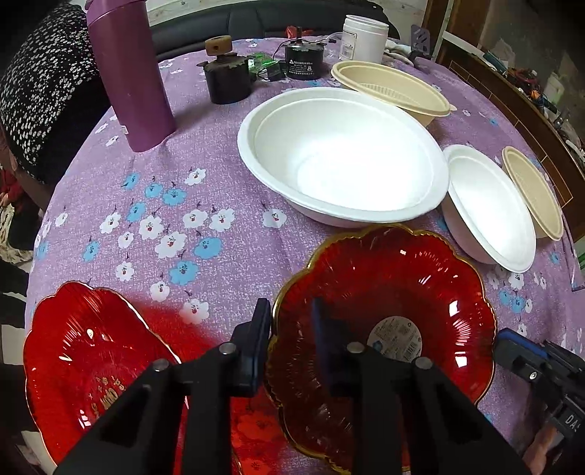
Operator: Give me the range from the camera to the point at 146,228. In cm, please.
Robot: 16.3 centimetres.
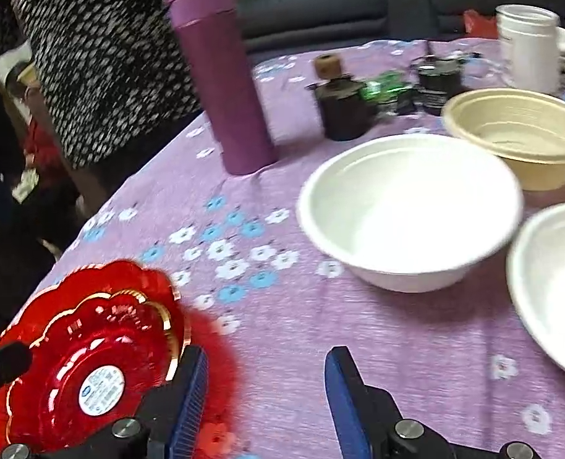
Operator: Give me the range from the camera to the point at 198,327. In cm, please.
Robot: 27.7 centimetres.
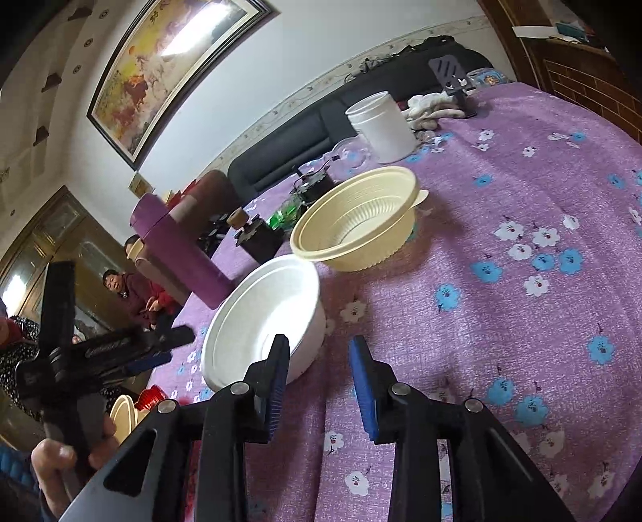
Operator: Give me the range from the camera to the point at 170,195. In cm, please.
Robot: 140.2 centimetres.
